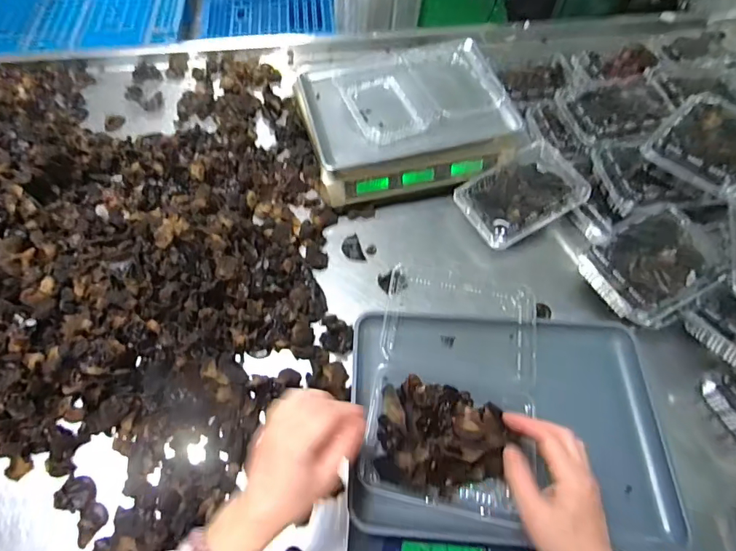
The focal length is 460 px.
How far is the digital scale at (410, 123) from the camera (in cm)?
83.4
